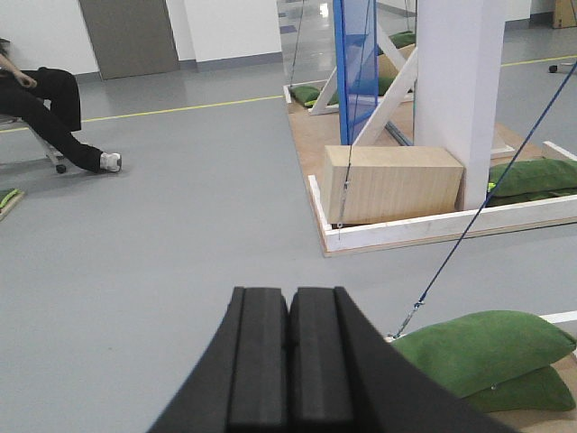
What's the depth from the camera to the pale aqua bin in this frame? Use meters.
no pale aqua bin in this image
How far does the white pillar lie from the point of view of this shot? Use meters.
1.63 meters
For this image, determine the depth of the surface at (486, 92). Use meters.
1.50 meters
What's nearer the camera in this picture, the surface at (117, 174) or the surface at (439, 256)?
the surface at (439, 256)
